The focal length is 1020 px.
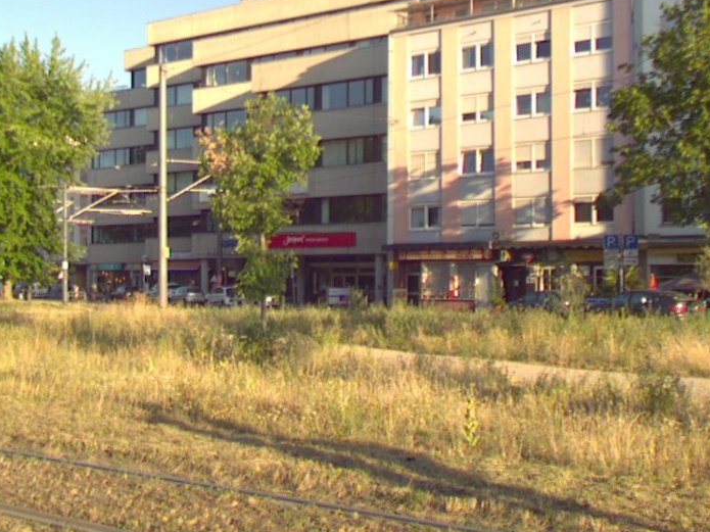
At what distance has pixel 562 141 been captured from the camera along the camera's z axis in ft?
186

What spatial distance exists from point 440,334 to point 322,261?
5508 centimetres

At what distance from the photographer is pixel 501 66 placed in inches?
2307

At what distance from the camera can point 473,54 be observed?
195ft

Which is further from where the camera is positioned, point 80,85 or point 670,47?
point 80,85

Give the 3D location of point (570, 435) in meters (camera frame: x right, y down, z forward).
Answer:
(2.05, 1.61, 10.47)

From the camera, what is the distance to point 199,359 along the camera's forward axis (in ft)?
59.4

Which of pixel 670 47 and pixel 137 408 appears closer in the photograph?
pixel 137 408

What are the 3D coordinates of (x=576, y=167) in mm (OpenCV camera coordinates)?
(11450, -5068, 56382)

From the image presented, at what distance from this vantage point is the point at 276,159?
17.1m

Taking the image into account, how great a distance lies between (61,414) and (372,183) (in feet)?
193

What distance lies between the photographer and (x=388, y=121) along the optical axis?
62361 millimetres

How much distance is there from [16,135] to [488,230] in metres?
27.2

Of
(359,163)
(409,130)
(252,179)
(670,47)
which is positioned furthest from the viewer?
(359,163)

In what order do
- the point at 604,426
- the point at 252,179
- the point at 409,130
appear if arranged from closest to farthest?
1. the point at 604,426
2. the point at 252,179
3. the point at 409,130

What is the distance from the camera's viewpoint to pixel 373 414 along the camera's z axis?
11.1 meters

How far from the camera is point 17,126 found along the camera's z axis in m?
57.2

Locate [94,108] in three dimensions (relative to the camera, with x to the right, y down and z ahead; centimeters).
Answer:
(-1563, -923, 5950)

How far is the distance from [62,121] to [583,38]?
29.8m

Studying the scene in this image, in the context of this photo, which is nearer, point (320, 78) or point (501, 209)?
point (501, 209)

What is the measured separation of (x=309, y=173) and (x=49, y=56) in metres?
48.2

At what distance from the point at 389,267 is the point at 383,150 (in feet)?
38.2

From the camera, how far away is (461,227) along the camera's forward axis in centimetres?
5988
